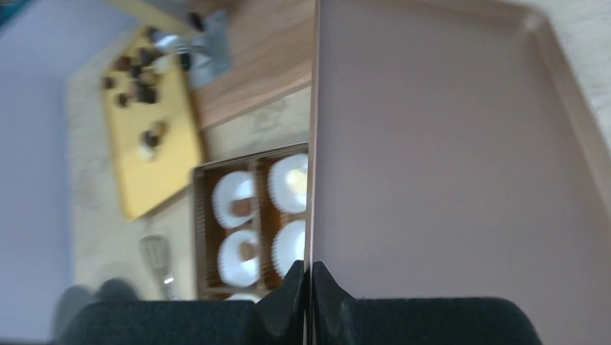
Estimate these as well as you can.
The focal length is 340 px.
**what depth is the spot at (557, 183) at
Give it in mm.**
225 millimeters

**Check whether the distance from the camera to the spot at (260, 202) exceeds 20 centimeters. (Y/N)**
Y

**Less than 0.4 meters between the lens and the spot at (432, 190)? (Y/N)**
Y

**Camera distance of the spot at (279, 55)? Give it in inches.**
17.5 inches

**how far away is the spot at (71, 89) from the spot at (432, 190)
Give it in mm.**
881 millimeters

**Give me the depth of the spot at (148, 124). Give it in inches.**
23.0 inches

